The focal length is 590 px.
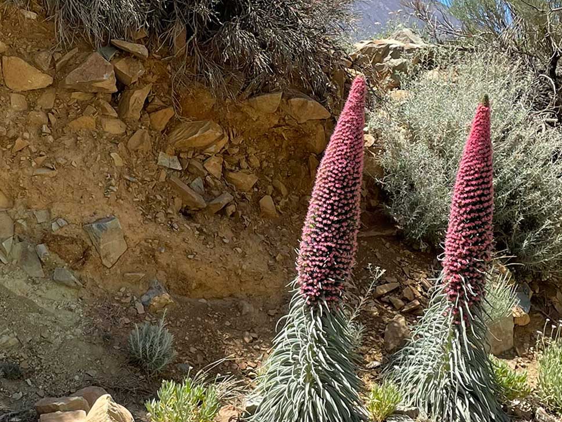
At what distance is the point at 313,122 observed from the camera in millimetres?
5416

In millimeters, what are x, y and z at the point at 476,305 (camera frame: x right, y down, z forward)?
(1185, 574, 3630)

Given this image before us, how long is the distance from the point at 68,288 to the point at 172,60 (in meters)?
2.04

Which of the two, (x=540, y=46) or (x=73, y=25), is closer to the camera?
(x=73, y=25)

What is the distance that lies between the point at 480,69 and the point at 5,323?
16.1ft

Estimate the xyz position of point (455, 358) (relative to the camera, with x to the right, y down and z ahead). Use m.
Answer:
(1.05, 0.89, 3.61)

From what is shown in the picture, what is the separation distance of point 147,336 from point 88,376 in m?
0.42

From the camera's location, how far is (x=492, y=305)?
15.6 ft

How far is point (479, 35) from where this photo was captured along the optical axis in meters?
7.44

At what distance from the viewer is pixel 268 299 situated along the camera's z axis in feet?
15.4

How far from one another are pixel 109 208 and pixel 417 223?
2690mm

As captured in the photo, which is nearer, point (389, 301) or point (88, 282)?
point (88, 282)

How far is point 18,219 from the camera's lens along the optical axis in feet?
13.2

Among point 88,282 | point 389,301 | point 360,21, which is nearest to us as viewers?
point 88,282

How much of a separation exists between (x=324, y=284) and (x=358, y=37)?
4.63 metres

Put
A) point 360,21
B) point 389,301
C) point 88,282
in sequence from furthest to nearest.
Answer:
point 360,21
point 389,301
point 88,282

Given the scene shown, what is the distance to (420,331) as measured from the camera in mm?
3858

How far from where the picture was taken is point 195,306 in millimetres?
4378

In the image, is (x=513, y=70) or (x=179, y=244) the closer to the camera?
(x=179, y=244)

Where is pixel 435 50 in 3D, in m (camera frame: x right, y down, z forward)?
(1.88, -1.95, 7.19)

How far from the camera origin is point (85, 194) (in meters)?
4.26

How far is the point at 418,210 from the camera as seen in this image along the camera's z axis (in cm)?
525

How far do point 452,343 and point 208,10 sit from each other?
125 inches
